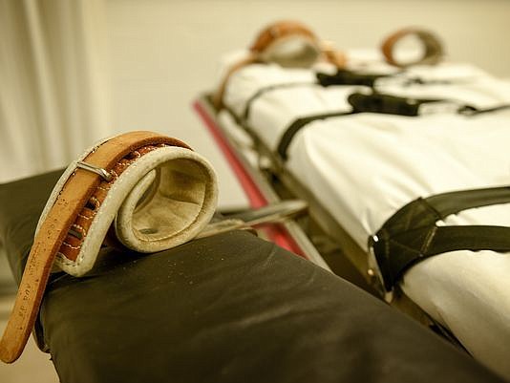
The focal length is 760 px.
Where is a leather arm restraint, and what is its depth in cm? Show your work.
Pixel: (279, 56)
Edge pixels: (213, 95), (329, 44)
Size in the image = √((329 - 213)² + (95 - 44)²) = 127 px
Actual size ≈ 23.0 cm
Depth = focal length × actual size / size in the image = 760 × 23.0 / 127 = 137.6 cm
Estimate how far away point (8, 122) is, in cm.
124.3
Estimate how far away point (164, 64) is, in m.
1.729
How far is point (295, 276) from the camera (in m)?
0.714
